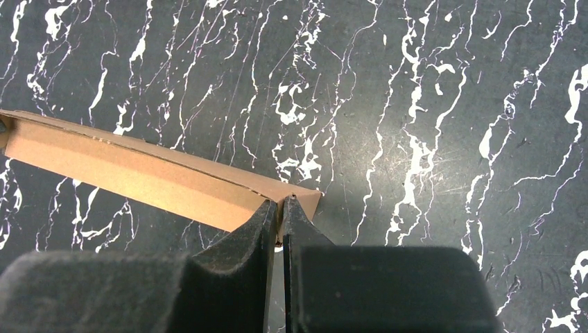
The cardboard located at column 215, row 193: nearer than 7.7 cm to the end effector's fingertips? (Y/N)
Y
